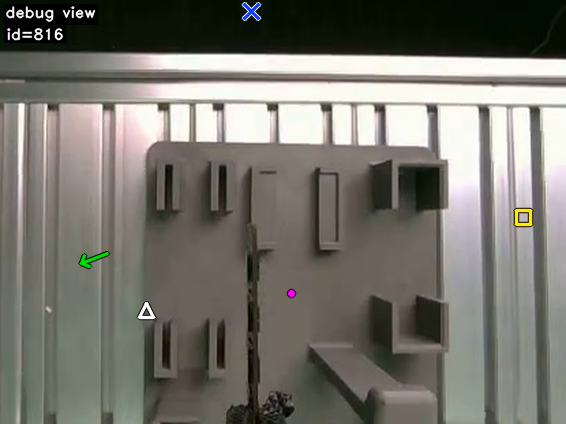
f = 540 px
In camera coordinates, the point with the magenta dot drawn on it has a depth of 15.1in.
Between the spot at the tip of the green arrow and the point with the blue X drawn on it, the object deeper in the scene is the point with the blue X drawn on it.
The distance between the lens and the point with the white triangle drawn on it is 14.6in.
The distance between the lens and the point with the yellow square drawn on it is 16.6in.
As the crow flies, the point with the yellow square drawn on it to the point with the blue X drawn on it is 35.8in.
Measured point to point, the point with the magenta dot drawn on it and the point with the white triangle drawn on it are 4.0in apart.
